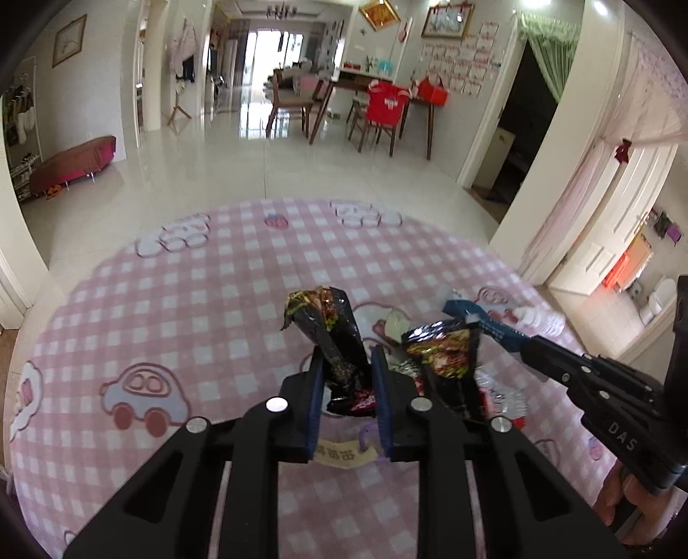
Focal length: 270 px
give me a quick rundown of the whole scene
A gripper is working over a round table with a pink checked, car-patterned cover and some crumpled wrappers on it. Behind it is a bright home with a shiny pale floor, a dining table with chairs, and pictures on the walls. Doorways with green and pink curtains are on the right.
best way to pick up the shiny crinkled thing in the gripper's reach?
Pinch it gently and lift slowly.
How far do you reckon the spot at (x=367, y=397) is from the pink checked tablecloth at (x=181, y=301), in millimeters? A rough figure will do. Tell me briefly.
My estimate is 134 mm.
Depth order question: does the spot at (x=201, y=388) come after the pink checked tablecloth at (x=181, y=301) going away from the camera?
No
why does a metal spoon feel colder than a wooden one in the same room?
Metal conducts heat away from your hand faster than wood does.
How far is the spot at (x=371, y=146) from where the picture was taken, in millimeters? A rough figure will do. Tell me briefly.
2572 mm.
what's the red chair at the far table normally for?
It's for sitting on, for example while eating at the table.
